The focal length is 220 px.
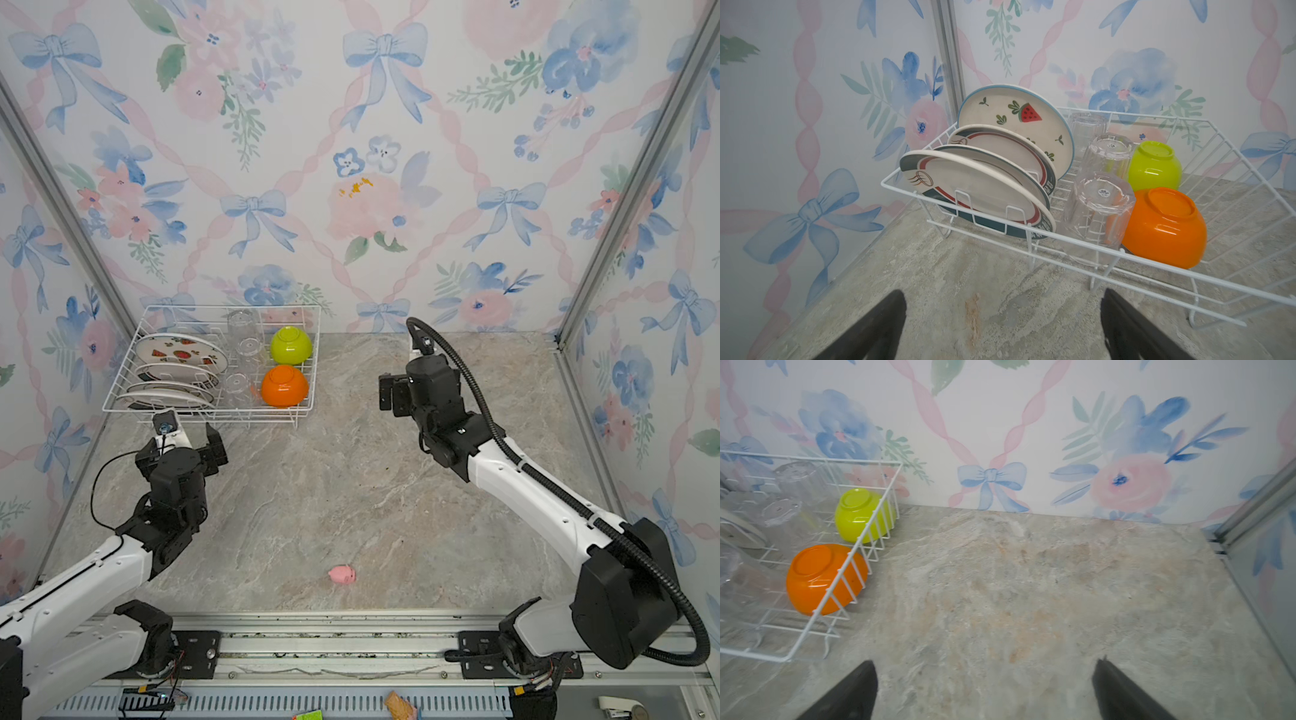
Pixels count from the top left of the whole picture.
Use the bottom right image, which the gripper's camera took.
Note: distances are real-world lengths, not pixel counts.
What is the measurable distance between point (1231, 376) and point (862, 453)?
0.616 metres

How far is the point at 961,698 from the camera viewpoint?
0.285m

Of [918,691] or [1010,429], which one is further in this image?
[1010,429]

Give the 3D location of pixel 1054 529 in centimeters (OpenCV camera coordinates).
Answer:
(9.5, -2.1, 48.5)

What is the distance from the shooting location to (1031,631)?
1.141 ft

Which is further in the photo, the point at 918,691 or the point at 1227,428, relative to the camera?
the point at 1227,428

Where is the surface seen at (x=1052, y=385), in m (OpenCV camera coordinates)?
(0.065, -0.220, 0.354)

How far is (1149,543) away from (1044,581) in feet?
0.769

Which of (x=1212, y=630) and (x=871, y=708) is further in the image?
(x=1212, y=630)

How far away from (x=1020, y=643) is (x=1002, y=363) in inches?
15.39

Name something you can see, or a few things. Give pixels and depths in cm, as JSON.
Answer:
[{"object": "orange bowl", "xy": [823, 578], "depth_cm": 29.6}, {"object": "lime-green bowl", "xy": [861, 514], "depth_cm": 37.8}]

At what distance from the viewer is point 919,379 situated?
349mm

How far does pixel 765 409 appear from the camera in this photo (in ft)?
1.250

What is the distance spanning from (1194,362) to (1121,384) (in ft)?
0.280

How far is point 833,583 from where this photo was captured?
0.262m

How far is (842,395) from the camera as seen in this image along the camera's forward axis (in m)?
0.364

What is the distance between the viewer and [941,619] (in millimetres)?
346

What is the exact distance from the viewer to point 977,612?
1.173ft
